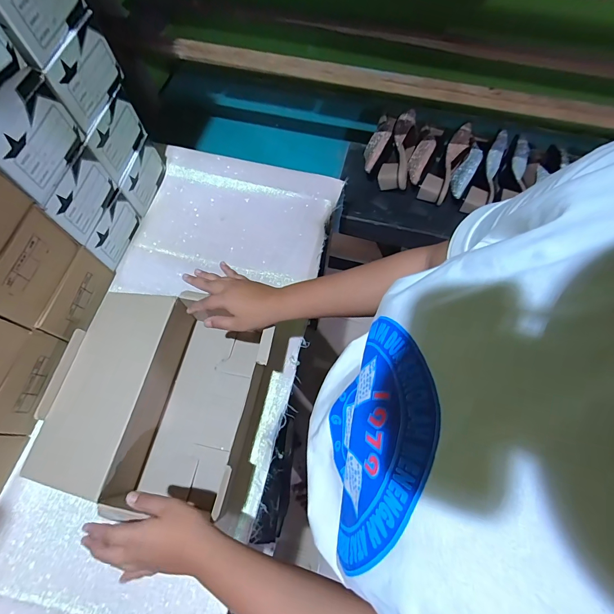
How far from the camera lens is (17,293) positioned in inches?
17.18

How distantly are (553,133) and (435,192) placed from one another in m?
0.438

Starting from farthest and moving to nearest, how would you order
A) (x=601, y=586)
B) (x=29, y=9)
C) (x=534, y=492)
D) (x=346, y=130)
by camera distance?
(x=346, y=130) > (x=29, y=9) > (x=534, y=492) > (x=601, y=586)

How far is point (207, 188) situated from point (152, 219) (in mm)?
123

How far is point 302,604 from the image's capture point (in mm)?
309

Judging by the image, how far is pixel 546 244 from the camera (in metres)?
0.187

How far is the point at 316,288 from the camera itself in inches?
17.76

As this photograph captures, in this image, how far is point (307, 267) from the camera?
0.642 metres

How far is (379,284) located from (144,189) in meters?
0.489

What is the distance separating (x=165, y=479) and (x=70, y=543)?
14.6cm

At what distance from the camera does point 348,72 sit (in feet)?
2.112

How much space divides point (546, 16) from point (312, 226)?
67.8 centimetres

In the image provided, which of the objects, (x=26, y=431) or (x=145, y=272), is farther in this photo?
(x=145, y=272)

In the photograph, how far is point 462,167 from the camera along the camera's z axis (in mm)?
825

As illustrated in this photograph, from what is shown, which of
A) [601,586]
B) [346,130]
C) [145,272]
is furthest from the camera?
[346,130]

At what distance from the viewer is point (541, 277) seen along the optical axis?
0.182 meters

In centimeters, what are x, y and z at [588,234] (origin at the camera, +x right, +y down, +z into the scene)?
(14.7, -3.8, 17.5)

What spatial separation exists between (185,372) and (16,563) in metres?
0.321

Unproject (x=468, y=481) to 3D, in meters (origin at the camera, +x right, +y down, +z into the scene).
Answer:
(0.079, 0.085, 0.163)

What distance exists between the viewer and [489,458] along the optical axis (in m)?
0.161

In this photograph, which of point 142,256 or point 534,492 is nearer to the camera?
point 534,492

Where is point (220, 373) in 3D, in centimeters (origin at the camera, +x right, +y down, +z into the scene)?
(-14.1, 10.8, 55.2)

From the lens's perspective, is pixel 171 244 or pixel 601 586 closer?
pixel 601 586
